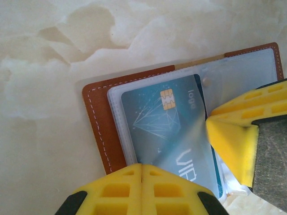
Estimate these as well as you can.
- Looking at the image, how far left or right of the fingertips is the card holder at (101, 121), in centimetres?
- 2.2 cm to the left
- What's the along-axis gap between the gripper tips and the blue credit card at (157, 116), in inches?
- about 0.7 in
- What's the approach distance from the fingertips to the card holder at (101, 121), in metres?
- about 0.015 m
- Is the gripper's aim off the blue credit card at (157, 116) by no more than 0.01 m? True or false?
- false
